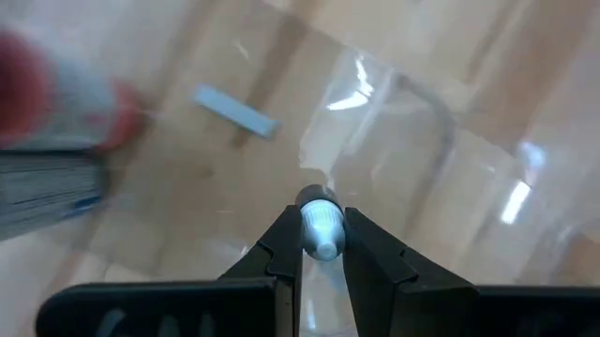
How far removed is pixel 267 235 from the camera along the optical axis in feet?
0.266

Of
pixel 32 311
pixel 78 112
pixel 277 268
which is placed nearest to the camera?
pixel 277 268

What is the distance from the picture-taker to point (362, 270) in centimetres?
8.0

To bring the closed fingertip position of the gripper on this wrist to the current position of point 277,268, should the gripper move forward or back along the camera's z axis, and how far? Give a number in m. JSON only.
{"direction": "back", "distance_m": 0.046}

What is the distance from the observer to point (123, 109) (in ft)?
0.412

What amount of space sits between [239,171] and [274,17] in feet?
0.263

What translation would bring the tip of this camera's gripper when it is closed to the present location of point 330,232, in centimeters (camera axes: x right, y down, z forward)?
(-0.1, 0.1, -1.2)

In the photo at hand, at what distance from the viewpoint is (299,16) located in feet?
0.505

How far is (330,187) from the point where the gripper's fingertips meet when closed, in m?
0.052

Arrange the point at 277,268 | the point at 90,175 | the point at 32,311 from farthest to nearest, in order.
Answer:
the point at 32,311, the point at 90,175, the point at 277,268

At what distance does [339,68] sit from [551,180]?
13.9 centimetres

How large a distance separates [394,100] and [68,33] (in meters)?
0.164

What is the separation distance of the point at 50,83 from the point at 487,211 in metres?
0.201

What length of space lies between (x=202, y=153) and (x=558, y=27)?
206mm

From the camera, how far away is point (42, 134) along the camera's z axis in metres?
0.087

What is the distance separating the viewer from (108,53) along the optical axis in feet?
0.478

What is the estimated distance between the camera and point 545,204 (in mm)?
175

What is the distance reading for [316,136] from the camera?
158 millimetres

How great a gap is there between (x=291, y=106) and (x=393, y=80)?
5.6 cm

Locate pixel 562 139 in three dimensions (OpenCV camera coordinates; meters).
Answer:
(0.150, -0.018, 0.173)

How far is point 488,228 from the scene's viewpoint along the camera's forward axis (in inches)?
6.78

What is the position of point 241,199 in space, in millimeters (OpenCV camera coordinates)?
(-31, 15, 156)

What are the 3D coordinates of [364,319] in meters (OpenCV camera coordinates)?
(0.016, 0.039, 0.079)

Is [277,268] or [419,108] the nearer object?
[277,268]

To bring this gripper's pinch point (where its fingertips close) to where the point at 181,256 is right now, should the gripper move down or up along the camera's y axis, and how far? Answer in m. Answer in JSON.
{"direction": "down", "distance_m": 0.025}

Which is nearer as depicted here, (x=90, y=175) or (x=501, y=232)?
(x=90, y=175)

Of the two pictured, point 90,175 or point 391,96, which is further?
point 391,96
